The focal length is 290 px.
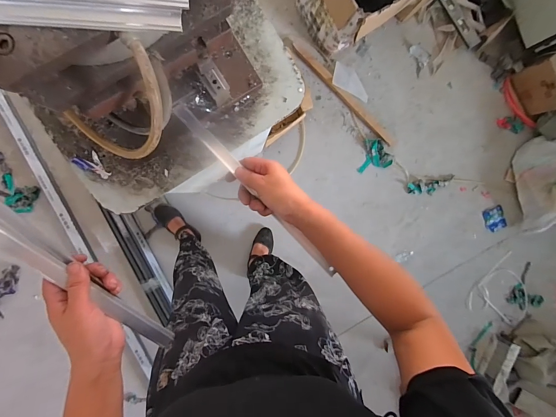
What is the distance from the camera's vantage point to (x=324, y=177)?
1447 mm

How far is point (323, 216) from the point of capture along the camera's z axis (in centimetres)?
38.2

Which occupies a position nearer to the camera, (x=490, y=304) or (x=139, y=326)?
(x=139, y=326)

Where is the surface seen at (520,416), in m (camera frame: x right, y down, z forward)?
(1.291, 1.106, 1.548)

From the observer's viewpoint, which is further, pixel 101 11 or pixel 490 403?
pixel 490 403

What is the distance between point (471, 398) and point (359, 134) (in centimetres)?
133.2

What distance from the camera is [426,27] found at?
147.3 cm

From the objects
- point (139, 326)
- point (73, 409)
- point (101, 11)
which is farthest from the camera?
point (139, 326)

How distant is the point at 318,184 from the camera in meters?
1.444

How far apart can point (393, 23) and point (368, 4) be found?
264 mm

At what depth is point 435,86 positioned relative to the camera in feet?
5.022

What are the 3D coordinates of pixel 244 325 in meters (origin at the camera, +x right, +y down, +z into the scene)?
(-0.065, 0.229, 0.571)

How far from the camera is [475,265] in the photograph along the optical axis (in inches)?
61.19

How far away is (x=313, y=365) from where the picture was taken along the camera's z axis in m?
0.443

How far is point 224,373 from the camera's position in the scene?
1.302 ft

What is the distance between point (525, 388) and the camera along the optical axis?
5.122 feet

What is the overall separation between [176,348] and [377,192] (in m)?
1.221

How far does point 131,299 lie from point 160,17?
135.4 centimetres

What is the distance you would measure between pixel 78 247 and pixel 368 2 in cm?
165.8

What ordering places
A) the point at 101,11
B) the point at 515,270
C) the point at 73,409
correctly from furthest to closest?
the point at 515,270 > the point at 73,409 > the point at 101,11

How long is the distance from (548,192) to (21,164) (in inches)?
95.62

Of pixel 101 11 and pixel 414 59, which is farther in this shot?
pixel 414 59

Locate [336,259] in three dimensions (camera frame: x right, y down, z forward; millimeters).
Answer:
(83, 72, 408)
